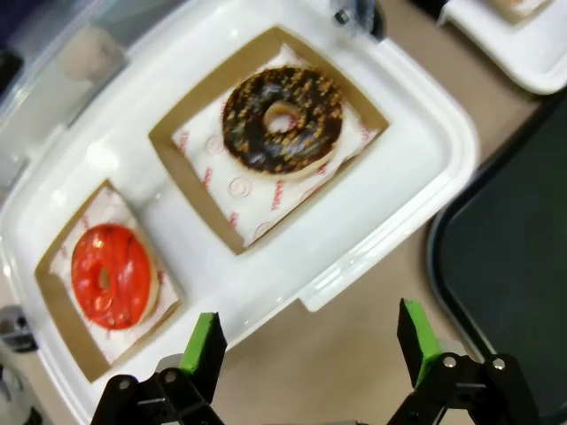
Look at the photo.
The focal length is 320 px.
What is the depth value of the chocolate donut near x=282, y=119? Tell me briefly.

Approximately 236 millimetres.

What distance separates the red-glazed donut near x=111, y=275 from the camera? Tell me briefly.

230 millimetres.

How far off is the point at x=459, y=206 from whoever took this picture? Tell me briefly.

223 millimetres.

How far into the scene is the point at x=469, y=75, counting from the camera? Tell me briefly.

Around 233 millimetres.

